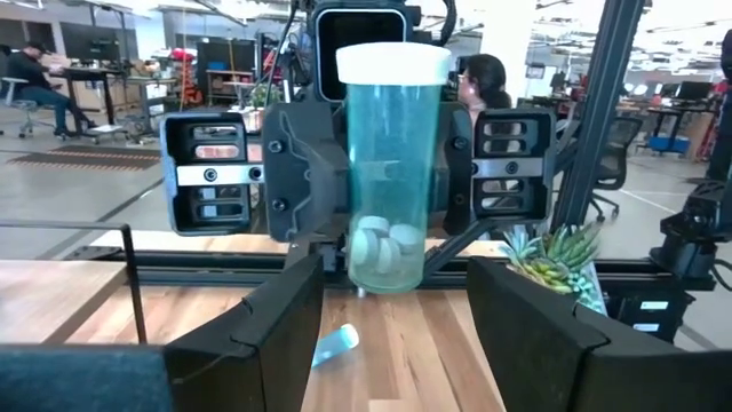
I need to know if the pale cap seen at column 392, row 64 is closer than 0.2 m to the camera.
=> yes
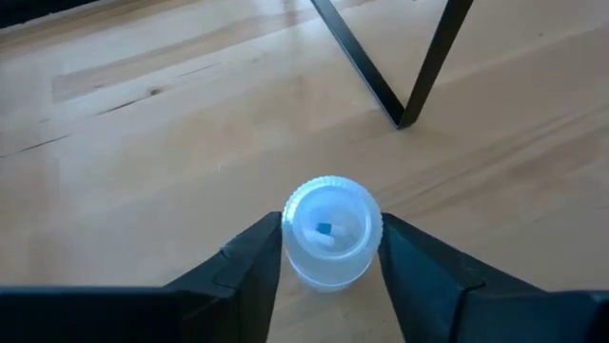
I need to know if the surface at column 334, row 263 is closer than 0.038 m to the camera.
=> no
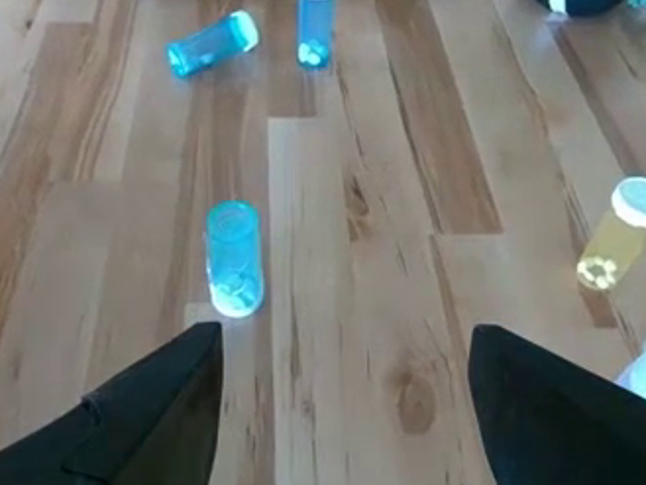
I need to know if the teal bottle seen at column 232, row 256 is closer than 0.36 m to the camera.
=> yes
